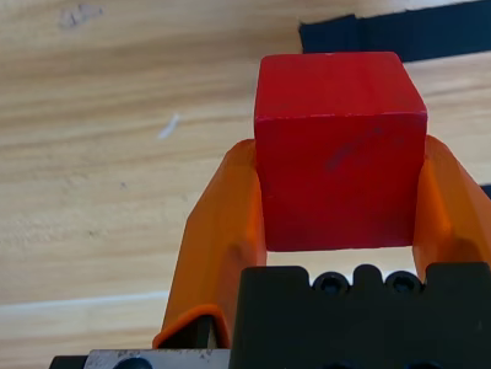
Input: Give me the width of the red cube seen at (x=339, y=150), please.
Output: 1.5 inches
